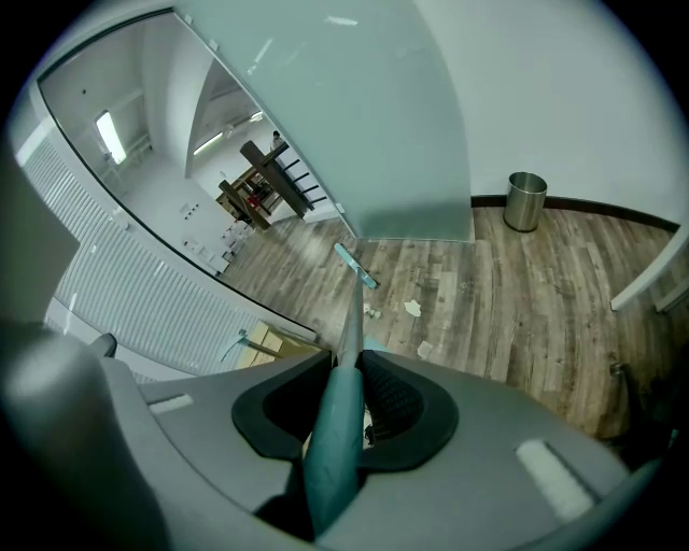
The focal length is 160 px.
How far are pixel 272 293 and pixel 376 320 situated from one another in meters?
1.218

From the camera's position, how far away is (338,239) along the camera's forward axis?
158.5 cm

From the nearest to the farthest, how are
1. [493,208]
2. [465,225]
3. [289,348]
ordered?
[289,348] → [465,225] → [493,208]

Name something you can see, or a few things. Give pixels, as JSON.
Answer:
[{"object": "long broom", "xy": [336, 425]}, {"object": "metal bin", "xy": [524, 200]}]

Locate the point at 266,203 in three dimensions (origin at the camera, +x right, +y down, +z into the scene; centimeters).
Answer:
(-202.4, -167.7, 362.7)

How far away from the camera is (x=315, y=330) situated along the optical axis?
1099mm

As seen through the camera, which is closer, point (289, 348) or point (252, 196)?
point (289, 348)

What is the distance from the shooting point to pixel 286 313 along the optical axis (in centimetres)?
135.6

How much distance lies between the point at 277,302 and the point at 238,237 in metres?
3.118

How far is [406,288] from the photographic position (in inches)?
37.03

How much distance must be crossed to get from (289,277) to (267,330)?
1049 millimetres

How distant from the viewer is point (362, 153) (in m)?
0.731

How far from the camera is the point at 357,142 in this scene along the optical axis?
0.687 m

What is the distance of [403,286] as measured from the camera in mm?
961

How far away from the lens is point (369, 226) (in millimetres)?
1225

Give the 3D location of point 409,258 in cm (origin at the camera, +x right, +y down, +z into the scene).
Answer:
(41.7, -8.2, 104.7)

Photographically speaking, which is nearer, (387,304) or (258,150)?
(387,304)

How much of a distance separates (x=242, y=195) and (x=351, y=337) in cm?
403.0
